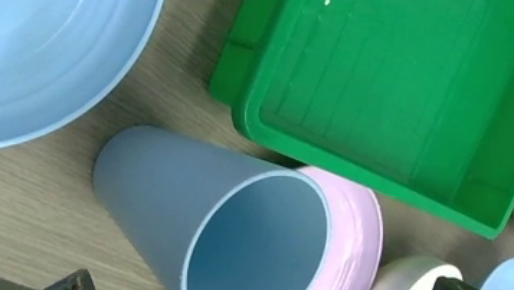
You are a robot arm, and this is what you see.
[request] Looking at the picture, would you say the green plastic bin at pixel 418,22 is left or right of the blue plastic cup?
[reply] right
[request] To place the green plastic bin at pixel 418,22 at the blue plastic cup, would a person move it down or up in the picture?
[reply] down
